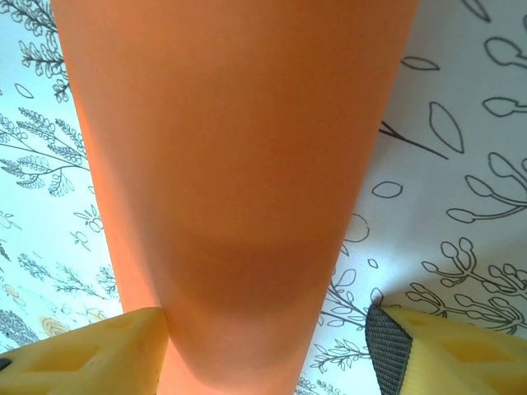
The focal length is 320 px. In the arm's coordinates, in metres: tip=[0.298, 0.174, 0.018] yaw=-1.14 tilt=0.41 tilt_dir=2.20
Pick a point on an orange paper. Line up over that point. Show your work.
Orange paper: pixel (229, 114)
Spot straight below the gripper: (270, 319)
Error right in the image ≈ -0.004 m
Error up in the image ≈ 0.061 m
Image right, in the arm's axes = (cos(yaw), sin(yaw)) = (cos(-1.14), sin(-1.14)) = (0.418, -0.909)
Image up, in the arm's axes = (-sin(yaw), cos(yaw)) = (0.909, 0.418)
Move = error right × image right + error up × image up = -0.004 × (0.418, -0.909) + 0.061 × (0.909, 0.418) = (0.054, 0.029) m
Target = tip + move = (0.298, 0.174) + (0.054, 0.029) = (0.352, 0.203) m
Length of the move = √(0.054² + 0.029²) = 0.061 m
Lined up to begin with (within 0.02 m)? 0.061 ≥ 0.02, so no
